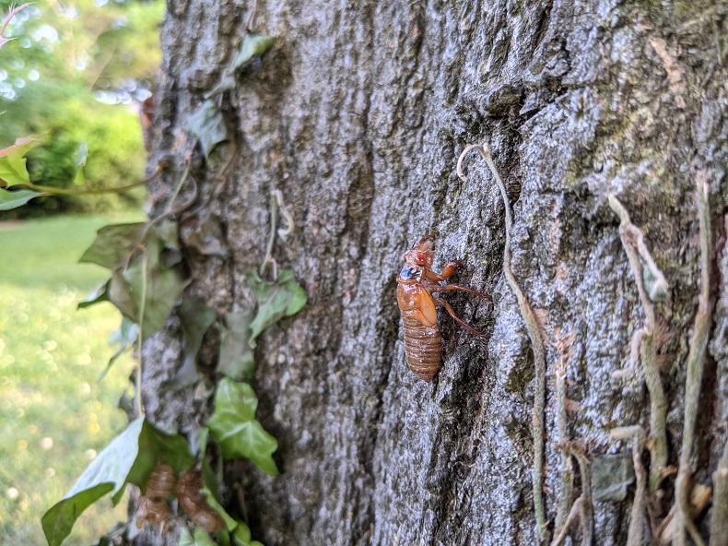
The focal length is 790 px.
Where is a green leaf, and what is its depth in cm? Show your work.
Location: (155, 289)
Endpoints: (144, 337), (152, 239)
Size in pixels = √((152 − 144)² + (337 − 239)²) = 98 px
Real size ≈ 2.7 cm
Depth = focal length × real size ÷ size in pixels = 790 × 2.7 ÷ 98 = 21.8 cm
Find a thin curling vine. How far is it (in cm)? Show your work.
Location: (534, 343)
Endpoints: (485, 144), (546, 537)
Size in pixels = √((546 − 485)² + (537 − 144)²) = 398 px
Real size ≈ 7.9 cm
Depth = focal length × real size ÷ size in pixels = 790 × 7.9 ÷ 398 = 15.7 cm
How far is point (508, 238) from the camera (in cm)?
16.5
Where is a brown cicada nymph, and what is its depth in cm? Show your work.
Location: (425, 308)
Endpoints: (427, 236), (428, 382)
Size in pixels = √((428 − 427)² + (382 − 236)²) = 146 px
Real size ≈ 3.3 cm
Depth = focal length × real size ÷ size in pixels = 790 × 3.3 ÷ 146 = 17.9 cm
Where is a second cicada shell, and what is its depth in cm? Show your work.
Location: (157, 496)
Endpoints: (140, 528), (167, 464)
Size in pixels = √((167 − 140)² + (528 − 464)²) = 69 px
Real size ≈ 1.8 cm
Depth = focal length × real size ÷ size in pixels = 790 × 1.8 ÷ 69 = 20.6 cm
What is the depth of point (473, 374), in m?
0.17
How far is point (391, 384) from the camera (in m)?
0.20
